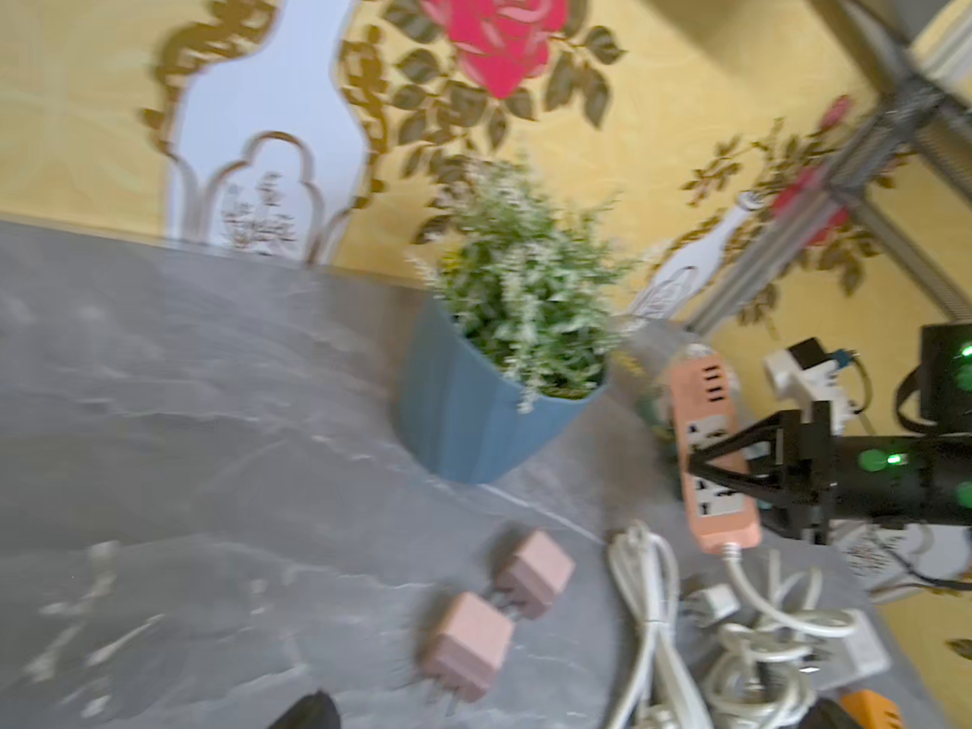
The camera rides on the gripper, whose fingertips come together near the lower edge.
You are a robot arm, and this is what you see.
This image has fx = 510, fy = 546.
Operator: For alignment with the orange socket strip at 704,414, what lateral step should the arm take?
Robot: right by 11.4 cm
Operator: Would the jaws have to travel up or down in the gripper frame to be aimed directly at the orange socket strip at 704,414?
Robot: down
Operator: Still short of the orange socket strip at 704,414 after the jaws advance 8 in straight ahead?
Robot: yes
